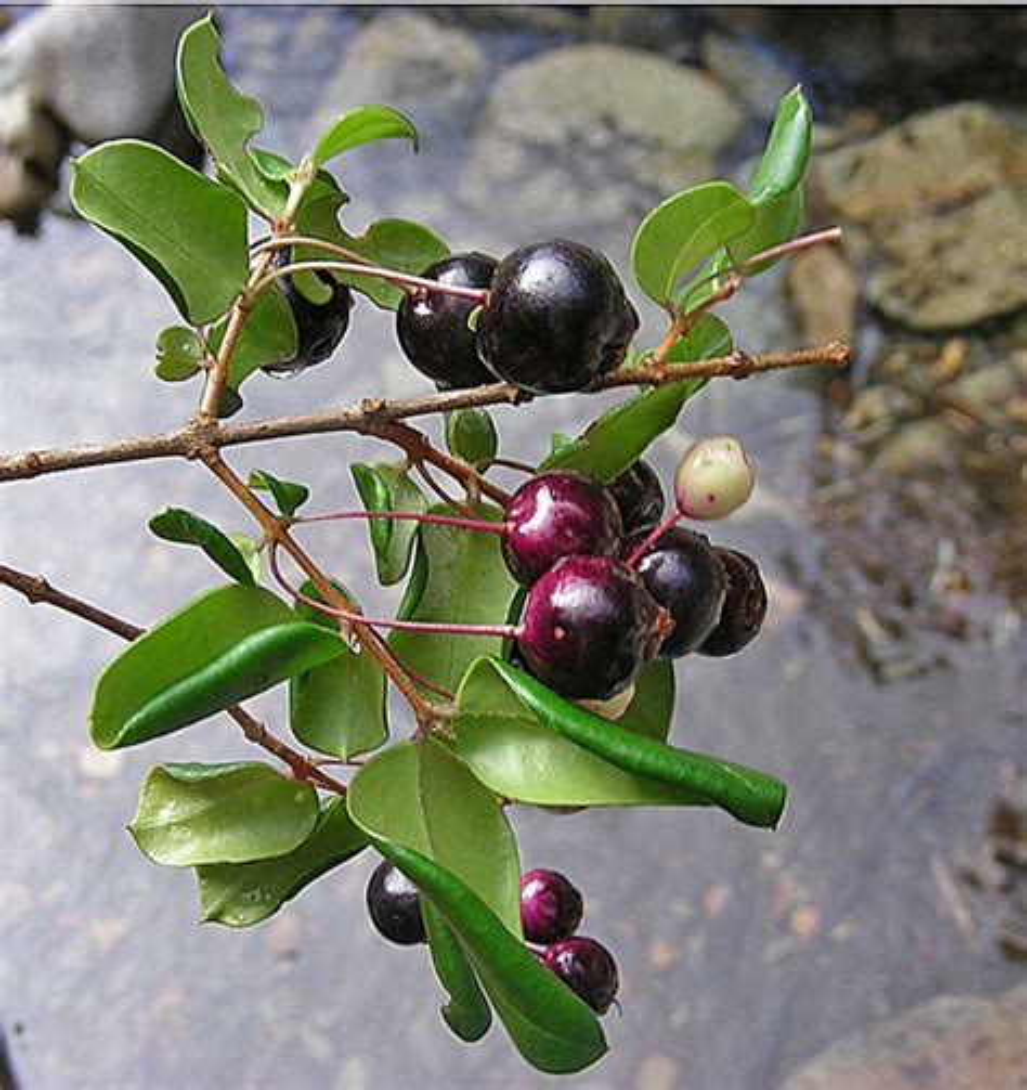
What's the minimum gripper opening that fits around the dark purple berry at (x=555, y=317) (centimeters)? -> 1.2 centimeters.
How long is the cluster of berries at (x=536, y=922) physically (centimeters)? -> 2.2 centimeters.
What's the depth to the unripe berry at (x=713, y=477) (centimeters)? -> 19.1 centimeters.
